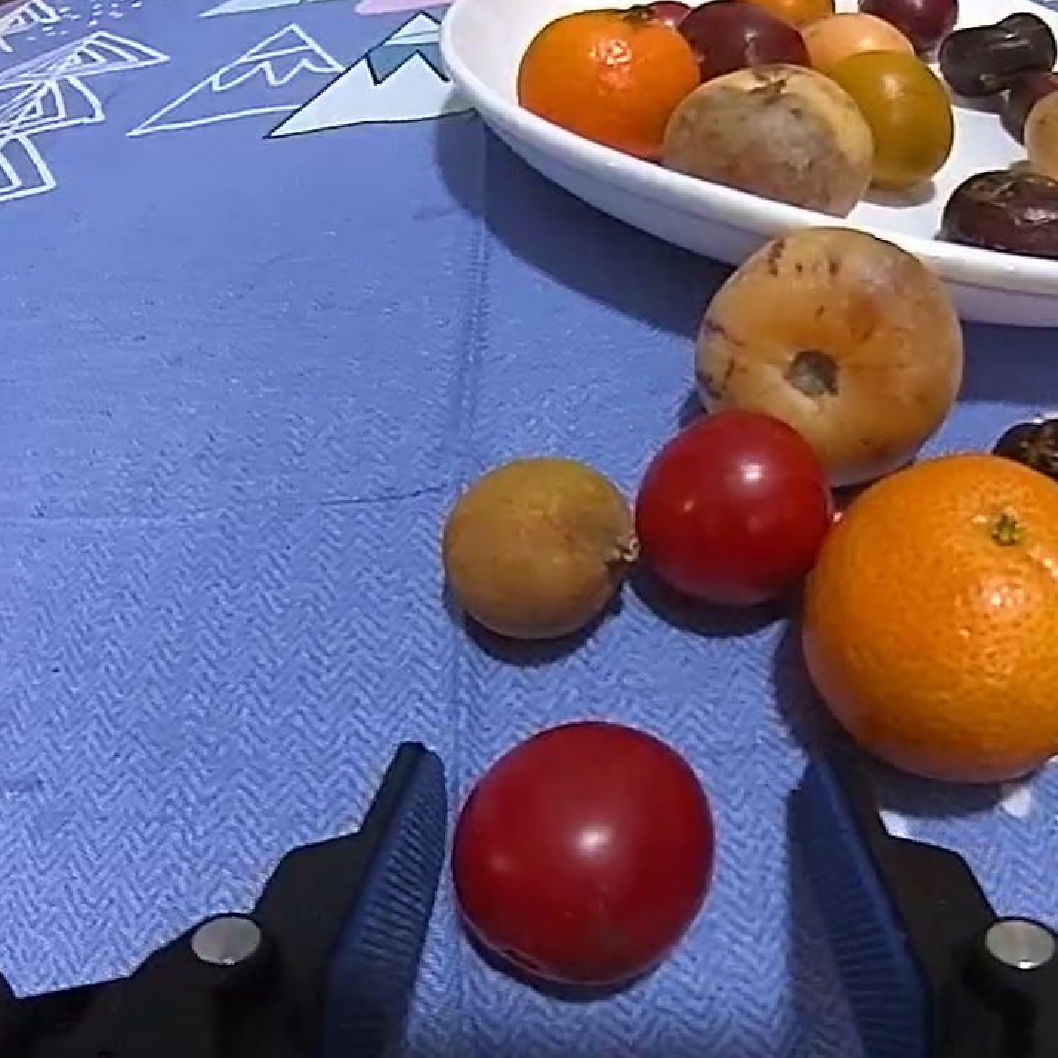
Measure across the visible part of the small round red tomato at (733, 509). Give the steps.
Physical size: about 3.0 cm
Edge pixels: (690, 597), (778, 421)
Size in pixels = sqrt((778 - 690)^2 + (597 - 421)^2) = 197 px
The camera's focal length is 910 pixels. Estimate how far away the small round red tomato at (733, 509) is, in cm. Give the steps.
Distance = focal length * physical size / size in pixels = 910 * 3.0 / 197 = 13.9 cm
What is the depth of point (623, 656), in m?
0.142
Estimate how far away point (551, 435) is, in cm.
17.1
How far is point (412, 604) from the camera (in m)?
0.147
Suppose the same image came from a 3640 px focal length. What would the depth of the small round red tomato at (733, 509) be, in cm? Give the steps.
Distance = focal length * physical size / size in pixels = 3640 * 3.0 / 197 = 55.4 cm
